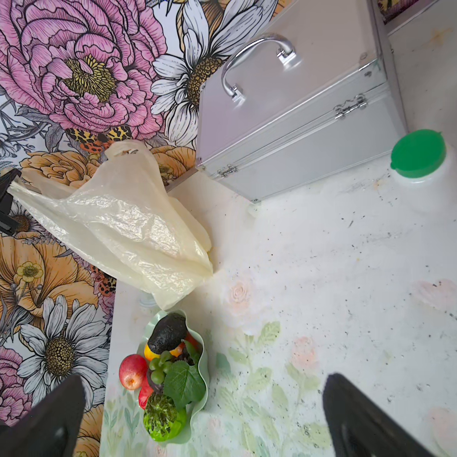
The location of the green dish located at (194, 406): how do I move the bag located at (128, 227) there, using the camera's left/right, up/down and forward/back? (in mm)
right by 121 millimeters; down by 286 millimeters; back by 30 millimeters
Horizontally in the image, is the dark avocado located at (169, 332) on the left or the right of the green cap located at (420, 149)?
left
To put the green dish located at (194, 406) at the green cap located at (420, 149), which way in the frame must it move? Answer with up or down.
up
